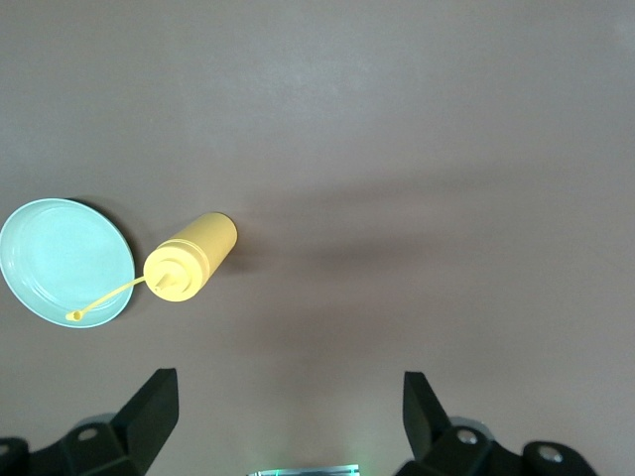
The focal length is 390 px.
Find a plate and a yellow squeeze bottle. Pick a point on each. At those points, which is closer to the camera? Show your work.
Plate: pixel (64, 257), depth ≈ 56.8 cm
Yellow squeeze bottle: pixel (184, 262), depth ≈ 39.2 cm
Compare the depths: 39.2 < 56.8
Answer: yellow squeeze bottle
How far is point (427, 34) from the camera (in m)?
0.467
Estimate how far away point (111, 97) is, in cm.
50.6
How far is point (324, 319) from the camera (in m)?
0.583
